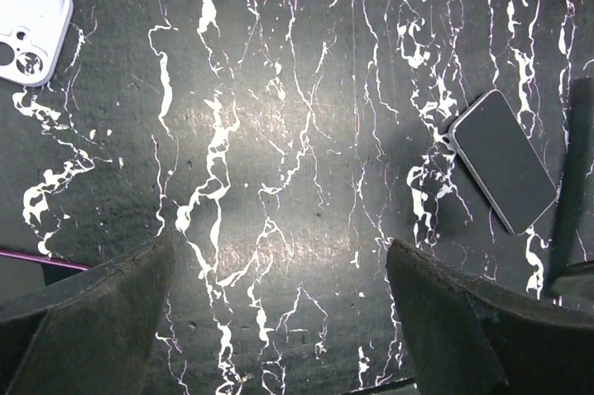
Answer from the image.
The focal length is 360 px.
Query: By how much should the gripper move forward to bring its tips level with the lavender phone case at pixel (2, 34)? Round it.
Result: About 16 centimetres
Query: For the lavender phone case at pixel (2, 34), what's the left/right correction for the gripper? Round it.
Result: Left 19 centimetres
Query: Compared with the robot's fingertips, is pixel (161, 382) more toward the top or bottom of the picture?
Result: Bottom
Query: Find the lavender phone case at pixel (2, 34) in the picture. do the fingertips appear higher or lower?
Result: Lower
